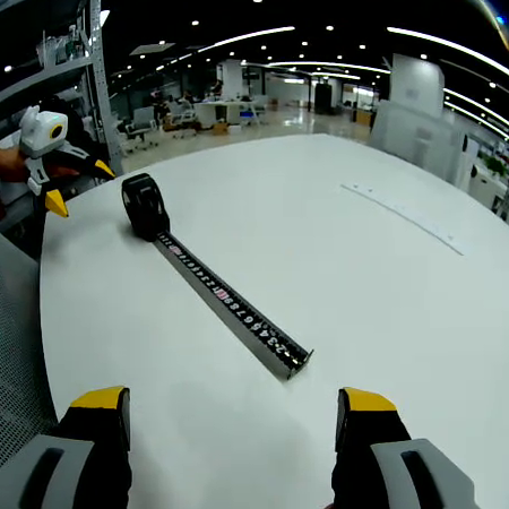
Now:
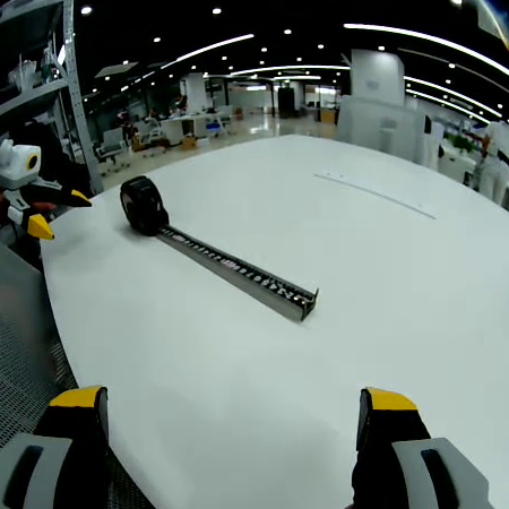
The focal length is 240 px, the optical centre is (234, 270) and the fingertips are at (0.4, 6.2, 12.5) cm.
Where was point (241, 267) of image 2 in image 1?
[234, 301]
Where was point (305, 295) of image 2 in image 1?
[297, 352]
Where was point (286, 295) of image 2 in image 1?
[277, 348]
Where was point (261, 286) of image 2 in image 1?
[251, 331]
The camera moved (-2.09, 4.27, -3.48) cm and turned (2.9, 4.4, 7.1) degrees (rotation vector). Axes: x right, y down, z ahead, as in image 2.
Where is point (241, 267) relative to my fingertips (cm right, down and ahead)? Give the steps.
Same point in image 1: (234, 301)
Lens distortion: small
With the camera's turn undone = (234, 301) rotated by (-2.9, -4.4, -7.1) degrees = (220, 314)
Shift in y = 314 - 267 = 47 px
Pixels from centre = 314 - 270 = 44 px
Depth = (focal length · move down - pixels from centre · move ahead) / shift = (240 · 4.27 - 44 · (-3.48)) / 47 = (1024.8 - (-153.12)) / 47 = 1177.92 / 47 = 25.1 cm
Right of the camera = (x - centre x) · depth / focal length = (241 - 234) · 25.1 / 240 = 0.7 cm
Down from the camera = (y - centre y) · depth / focal length = (267 - 270) · 25.1 / 240 = -0.3 cm
Offset = (right, down, depth) - fingertips = (0.7, -0.3, 25.1) - (0.4, 6.2, 12.5) = (0.3, -6.5, 12.6) cm
Between the fingers? no
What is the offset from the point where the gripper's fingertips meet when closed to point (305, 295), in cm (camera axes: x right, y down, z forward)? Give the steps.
Same point in image 1: (297, 352)
Lens distortion: small
With the camera's turn undone = (297, 352) rotated by (-2.9, -4.4, -7.1) degrees = (289, 357)
Shift in y = 357 - 295 = 62 px
Pixels from centre = 357 - 270 = 87 px
Depth = (focal length · move down - pixels from centre · move ahead) / shift = (240 · 4.27 - 87 · (-3.48)) / 62 = (1024.8 - (-302.76)) / 62 = 1327.56 / 62 = 21.4 cm
Right of the camera ≈ 6.5 cm
Down from the camera ≈ 2.3 cm
Offset = (right, down, depth) - fingertips = (6.5, 2.3, 21.4) - (0.4, 6.2, 12.5) = (6.1, -3.9, 8.9) cm
Between the fingers? no
